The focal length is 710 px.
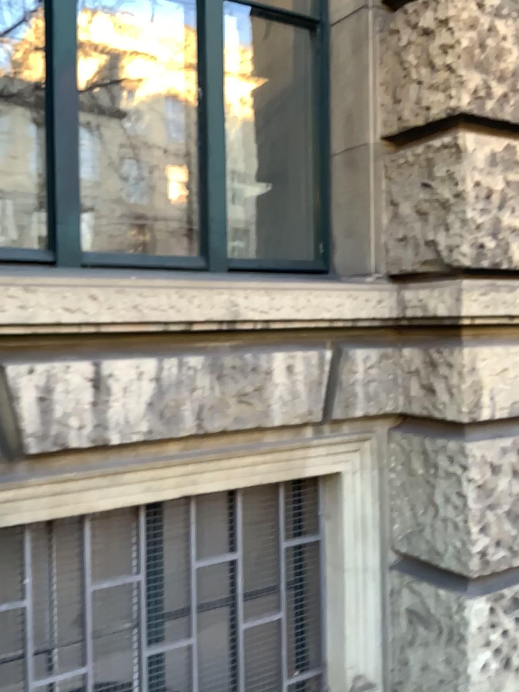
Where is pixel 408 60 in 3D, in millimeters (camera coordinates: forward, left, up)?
(2444, -520, 996)

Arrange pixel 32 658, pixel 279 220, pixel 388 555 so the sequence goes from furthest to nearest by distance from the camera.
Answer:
1. pixel 279 220
2. pixel 388 555
3. pixel 32 658

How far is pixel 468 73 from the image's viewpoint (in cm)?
236

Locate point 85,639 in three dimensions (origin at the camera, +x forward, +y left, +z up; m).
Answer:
(2.24, 0.53, -0.90)

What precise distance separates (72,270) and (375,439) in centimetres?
122

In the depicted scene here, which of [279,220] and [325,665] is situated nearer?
[325,665]

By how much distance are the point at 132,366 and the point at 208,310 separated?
288mm

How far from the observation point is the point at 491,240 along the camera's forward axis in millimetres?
2432

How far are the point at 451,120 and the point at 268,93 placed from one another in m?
1.39

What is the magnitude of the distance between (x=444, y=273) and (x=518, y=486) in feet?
2.55

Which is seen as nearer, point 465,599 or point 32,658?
point 32,658

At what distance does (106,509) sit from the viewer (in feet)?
7.07

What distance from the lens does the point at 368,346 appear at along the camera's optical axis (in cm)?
246

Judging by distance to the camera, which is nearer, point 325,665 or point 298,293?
point 298,293

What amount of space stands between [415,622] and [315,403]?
871 millimetres

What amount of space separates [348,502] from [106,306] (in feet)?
3.88

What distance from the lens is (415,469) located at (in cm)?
254

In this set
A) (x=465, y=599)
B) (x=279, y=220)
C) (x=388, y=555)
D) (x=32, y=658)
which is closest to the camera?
(x=32, y=658)

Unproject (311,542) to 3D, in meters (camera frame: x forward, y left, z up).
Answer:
(2.70, -0.20, -0.73)

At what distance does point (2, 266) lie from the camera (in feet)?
6.36

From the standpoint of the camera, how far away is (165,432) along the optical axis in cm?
212

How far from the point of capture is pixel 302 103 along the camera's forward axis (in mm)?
3459

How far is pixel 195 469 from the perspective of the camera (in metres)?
2.22
